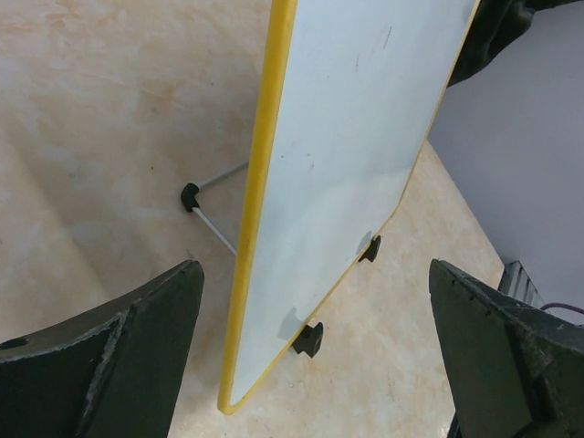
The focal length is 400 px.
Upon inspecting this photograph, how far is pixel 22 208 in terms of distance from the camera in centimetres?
25.1

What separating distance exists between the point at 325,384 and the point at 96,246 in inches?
8.59

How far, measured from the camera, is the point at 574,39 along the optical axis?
629 millimetres

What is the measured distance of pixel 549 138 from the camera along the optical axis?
70.2 centimetres

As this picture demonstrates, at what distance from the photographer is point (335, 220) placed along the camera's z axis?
0.26 meters

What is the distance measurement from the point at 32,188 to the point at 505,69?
2.489ft

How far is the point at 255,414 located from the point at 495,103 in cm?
70.8

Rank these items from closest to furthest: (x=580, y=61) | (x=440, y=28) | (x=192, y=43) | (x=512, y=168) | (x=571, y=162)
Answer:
(x=440, y=28), (x=192, y=43), (x=580, y=61), (x=571, y=162), (x=512, y=168)

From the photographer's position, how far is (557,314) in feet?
2.63

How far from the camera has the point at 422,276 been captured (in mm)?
532

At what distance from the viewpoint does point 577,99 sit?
65.6 cm

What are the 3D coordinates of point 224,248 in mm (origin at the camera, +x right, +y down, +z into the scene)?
(-57, 25, 336)

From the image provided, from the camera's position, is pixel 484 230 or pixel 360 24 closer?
pixel 360 24

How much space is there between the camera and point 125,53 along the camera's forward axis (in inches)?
13.93

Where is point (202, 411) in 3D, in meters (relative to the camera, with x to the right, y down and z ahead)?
(-0.060, 0.130, 0.268)

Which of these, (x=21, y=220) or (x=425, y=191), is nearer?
(x=21, y=220)

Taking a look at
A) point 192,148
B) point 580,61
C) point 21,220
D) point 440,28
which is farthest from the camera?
point 580,61

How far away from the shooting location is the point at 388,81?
23.2 centimetres

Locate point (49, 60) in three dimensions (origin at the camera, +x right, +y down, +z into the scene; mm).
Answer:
(-182, -119, 305)

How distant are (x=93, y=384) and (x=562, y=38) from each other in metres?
0.82

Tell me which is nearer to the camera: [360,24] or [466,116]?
[360,24]

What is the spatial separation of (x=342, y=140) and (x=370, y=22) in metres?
0.06

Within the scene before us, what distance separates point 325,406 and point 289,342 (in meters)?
0.08
